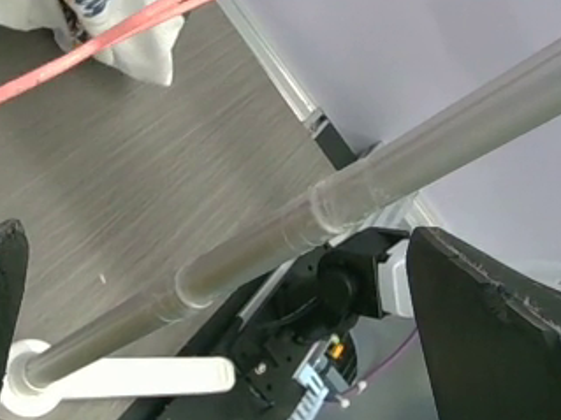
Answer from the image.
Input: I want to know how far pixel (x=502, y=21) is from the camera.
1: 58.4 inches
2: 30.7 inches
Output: 2
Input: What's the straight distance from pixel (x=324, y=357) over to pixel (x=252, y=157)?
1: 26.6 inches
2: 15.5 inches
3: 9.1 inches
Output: 3
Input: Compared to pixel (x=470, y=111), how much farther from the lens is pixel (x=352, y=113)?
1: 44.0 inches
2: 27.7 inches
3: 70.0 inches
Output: 2
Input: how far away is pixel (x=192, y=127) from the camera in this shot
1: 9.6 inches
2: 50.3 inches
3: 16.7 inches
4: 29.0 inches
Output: 4
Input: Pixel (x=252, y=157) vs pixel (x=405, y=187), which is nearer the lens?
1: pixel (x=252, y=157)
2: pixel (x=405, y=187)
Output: 2
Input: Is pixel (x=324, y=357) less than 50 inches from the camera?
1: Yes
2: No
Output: 1
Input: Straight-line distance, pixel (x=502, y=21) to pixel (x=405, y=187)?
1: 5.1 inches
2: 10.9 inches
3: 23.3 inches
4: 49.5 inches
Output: 3
